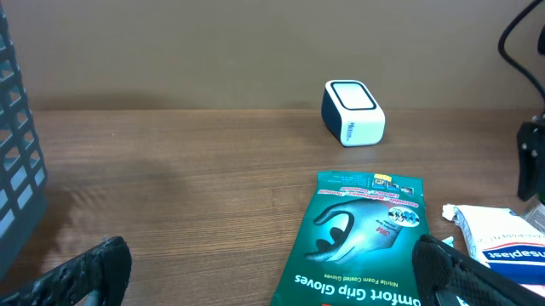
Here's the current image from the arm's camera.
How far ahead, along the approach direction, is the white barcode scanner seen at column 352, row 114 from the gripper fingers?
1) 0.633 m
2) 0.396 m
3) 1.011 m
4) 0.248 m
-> 2
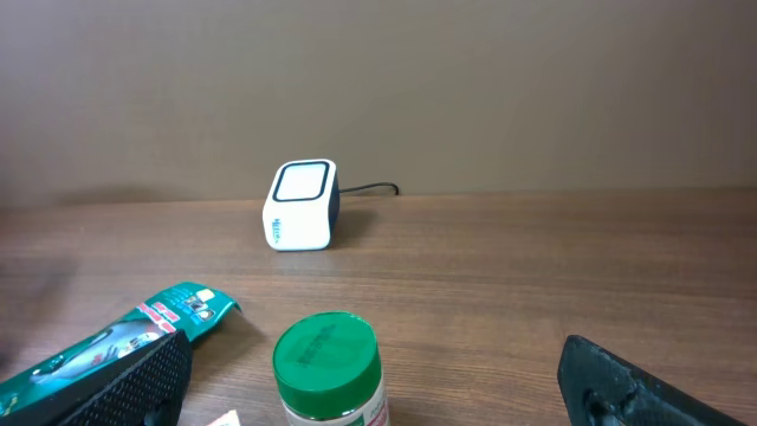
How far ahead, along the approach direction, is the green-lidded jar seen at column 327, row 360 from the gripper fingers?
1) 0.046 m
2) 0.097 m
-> 2
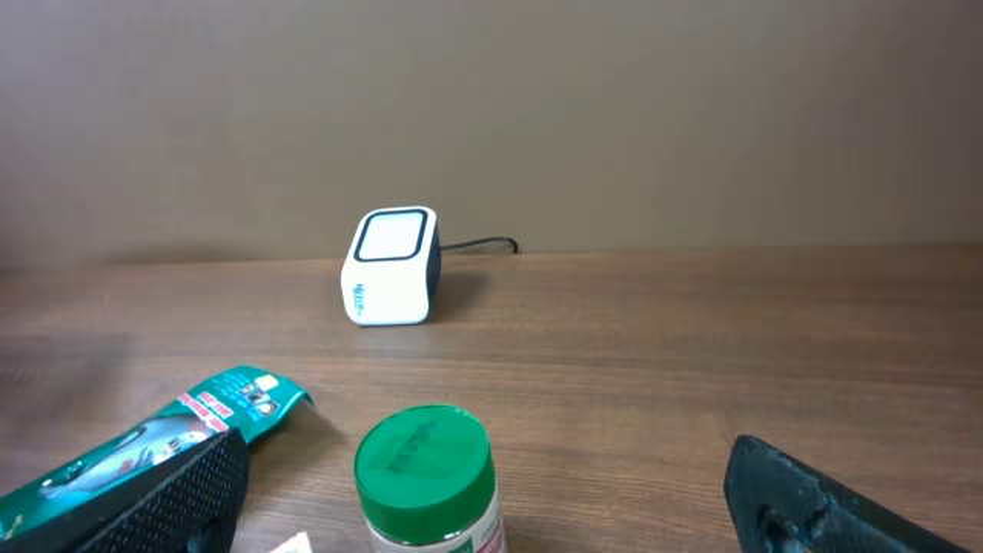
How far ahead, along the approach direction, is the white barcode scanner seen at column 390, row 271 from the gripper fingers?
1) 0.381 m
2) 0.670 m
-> 1
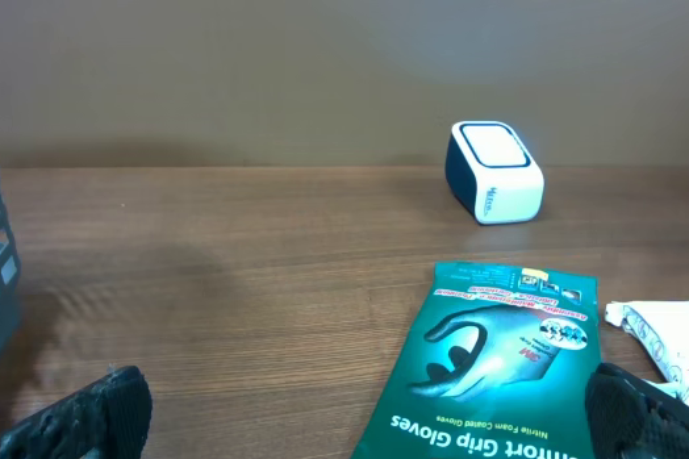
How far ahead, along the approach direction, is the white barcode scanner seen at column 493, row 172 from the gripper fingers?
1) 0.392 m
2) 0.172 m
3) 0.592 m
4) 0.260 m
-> 1
